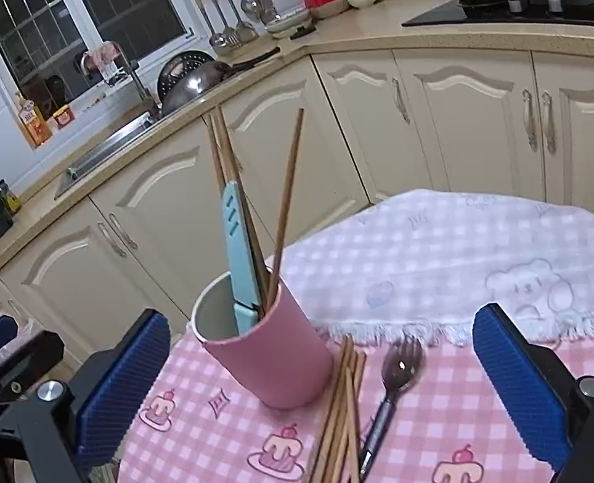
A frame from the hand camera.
Please verify whether the lens is less than 20 inches from the spot at pixel (294, 231).
no
Which one is deeper in the image, the spork at (384, 413) or the spot at pixel (40, 404)?
the spork at (384, 413)
How far does the camera sit from the blue sheathed knife at (238, 254)?
11.8 inches
Given 5 inches, is the pink cup at (267, 345) nearer the camera than that?
no
